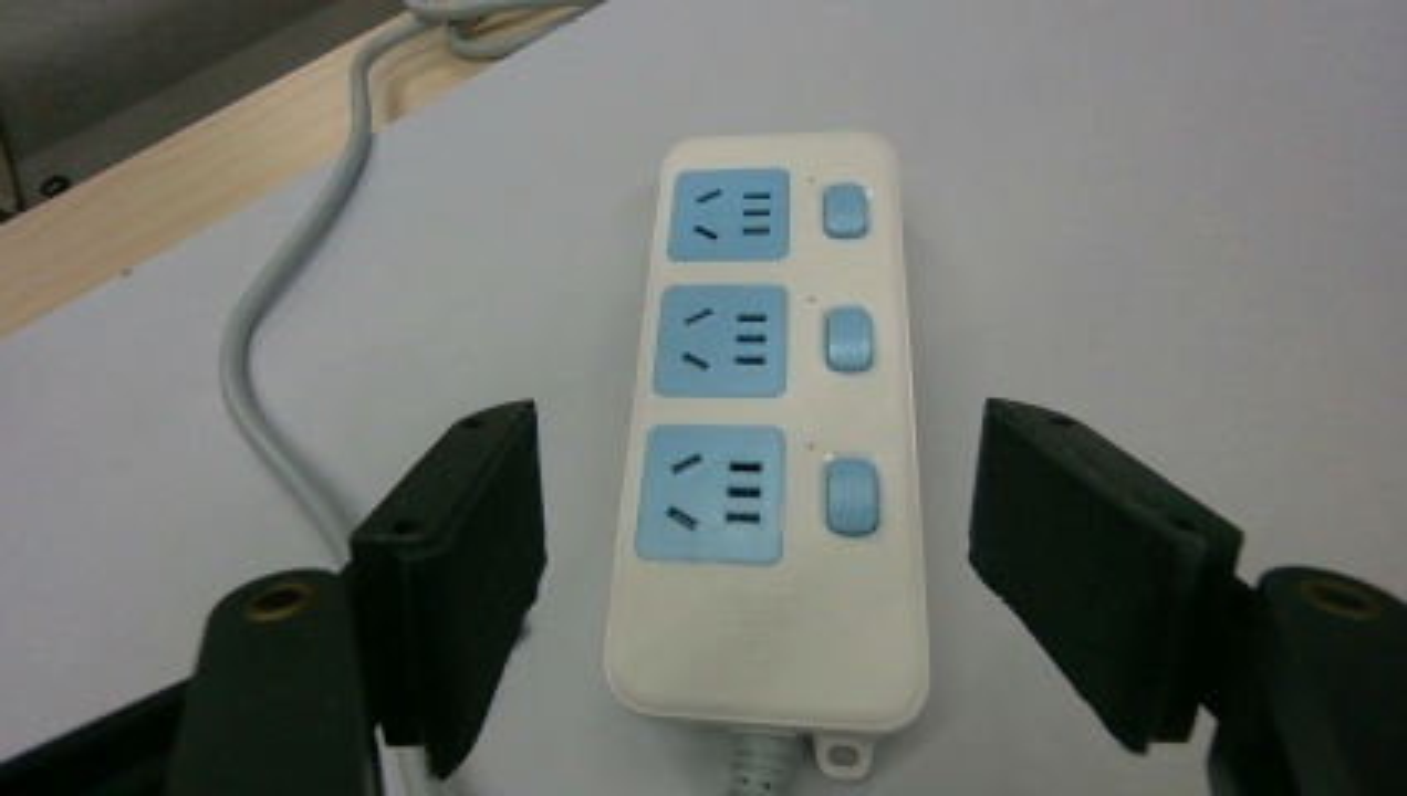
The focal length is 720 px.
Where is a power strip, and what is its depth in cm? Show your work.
Location: (768, 621)
Opposite edges: (628, 456), (914, 456)
Apparent span = 914 − 628 = 286 px
Actual span ≈ 6.9 cm
Distance from the camera = focal length × actual span ÷ apparent span = 720 × 6.9 ÷ 286 = 17.4 cm
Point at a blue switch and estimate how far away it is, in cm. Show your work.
Location: (851, 479)
Opposite edges: (852, 459), (852, 535)
Apparent span = 535 − 459 = 76 px
Actual span ≈ 1.8 cm
Distance from the camera = focal length × actual span ÷ apparent span = 720 × 1.8 ÷ 76 = 17.1 cm
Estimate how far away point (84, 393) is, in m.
0.247
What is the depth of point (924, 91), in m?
0.264
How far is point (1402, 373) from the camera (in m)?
0.199
